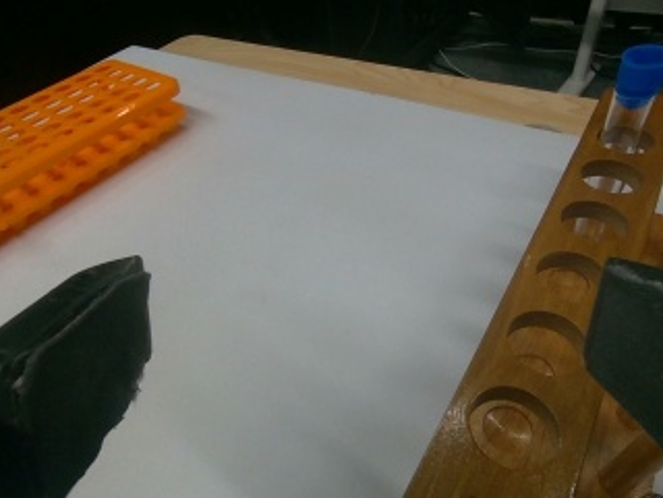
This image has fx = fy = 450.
(1) How wide should I open the fingers to get around the blue cap at column 645, row 61 (cm)?
Solution: 1.6 cm
(2) Checking: how far is the blue cap at column 645, row 61 from my camera right now (cm)?
Solution: 16.8 cm
